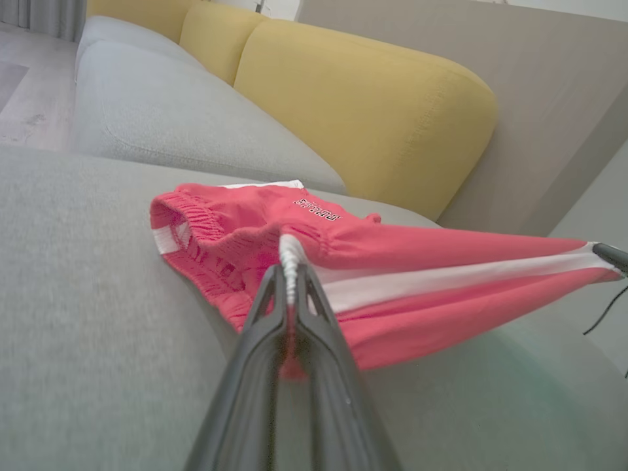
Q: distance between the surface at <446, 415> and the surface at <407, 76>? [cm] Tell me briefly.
Approximately 76.4 centimetres.
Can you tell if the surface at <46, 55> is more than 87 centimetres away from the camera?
yes
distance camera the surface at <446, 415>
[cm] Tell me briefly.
About 21.6 centimetres from the camera.
